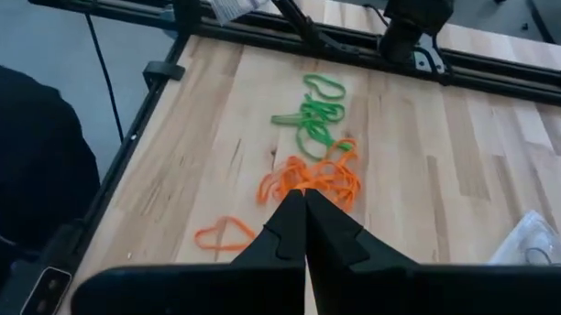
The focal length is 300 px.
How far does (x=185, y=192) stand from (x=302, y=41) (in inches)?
12.69

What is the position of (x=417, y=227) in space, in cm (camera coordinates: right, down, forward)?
(17.5, 8.9, 37.8)

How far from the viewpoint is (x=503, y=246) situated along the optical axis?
1.219ft

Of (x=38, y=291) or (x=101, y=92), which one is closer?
(x=38, y=291)

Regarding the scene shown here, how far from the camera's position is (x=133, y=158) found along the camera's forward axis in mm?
384

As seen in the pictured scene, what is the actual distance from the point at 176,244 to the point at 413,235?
0.287 meters

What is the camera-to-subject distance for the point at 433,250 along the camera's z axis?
1.196 ft

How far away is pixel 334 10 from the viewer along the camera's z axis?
1.970ft

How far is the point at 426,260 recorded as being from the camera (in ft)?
1.174

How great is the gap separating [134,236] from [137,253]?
19 millimetres

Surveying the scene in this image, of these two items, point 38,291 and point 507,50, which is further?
point 507,50

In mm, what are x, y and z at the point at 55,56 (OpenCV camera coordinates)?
(-1075, -484, 1404)

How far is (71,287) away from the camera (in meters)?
0.303

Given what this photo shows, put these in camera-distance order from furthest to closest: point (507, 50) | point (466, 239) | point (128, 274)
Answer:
point (507, 50) > point (466, 239) > point (128, 274)

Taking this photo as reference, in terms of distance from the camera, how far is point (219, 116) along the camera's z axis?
1.419ft

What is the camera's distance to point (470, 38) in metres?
0.596

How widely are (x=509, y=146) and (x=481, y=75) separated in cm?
13.8

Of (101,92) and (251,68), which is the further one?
(101,92)

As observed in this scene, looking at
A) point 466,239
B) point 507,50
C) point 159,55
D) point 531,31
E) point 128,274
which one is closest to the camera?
point 128,274

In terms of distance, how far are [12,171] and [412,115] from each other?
0.546 m

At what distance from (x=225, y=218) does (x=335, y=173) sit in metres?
0.154

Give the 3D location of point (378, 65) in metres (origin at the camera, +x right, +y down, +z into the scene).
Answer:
(0.170, -0.161, 0.514)

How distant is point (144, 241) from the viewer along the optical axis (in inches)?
13.14
